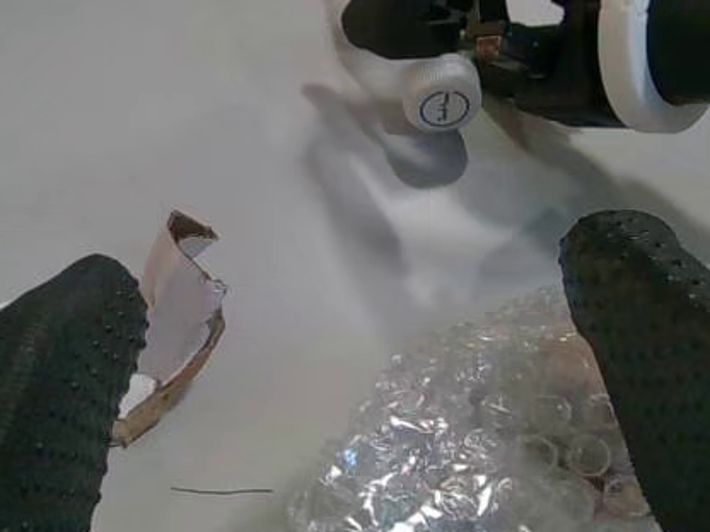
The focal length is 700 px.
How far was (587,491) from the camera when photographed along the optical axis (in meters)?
0.13

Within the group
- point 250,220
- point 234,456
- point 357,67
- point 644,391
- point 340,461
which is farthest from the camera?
point 357,67

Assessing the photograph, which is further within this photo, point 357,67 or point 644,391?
point 357,67

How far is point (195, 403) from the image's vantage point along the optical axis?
18.9 cm

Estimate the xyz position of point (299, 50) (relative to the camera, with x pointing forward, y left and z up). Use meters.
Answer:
(0.326, 0.027, 0.103)

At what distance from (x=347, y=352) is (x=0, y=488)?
149 mm

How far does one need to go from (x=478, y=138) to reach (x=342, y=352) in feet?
0.41

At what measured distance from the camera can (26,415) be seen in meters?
0.07

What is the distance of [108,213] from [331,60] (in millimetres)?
138

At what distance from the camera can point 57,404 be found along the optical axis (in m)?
0.07

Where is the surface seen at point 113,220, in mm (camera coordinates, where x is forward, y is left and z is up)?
(235, 84, 16)

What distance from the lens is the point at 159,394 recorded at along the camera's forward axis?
7.02 inches

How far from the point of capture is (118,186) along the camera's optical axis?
0.25 metres

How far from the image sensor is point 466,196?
26.1 cm

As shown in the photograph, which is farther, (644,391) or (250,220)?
(250,220)

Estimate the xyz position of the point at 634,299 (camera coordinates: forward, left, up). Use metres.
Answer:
(0.088, -0.034, -0.004)

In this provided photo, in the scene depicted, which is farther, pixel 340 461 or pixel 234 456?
pixel 234 456

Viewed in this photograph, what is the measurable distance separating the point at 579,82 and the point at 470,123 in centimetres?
8.0

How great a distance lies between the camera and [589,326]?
0.324ft

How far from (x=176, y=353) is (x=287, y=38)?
0.21 metres

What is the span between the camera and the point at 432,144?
0.28m

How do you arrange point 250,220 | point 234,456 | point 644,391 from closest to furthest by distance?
point 644,391, point 234,456, point 250,220

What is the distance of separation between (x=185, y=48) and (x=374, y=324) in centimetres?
18.2
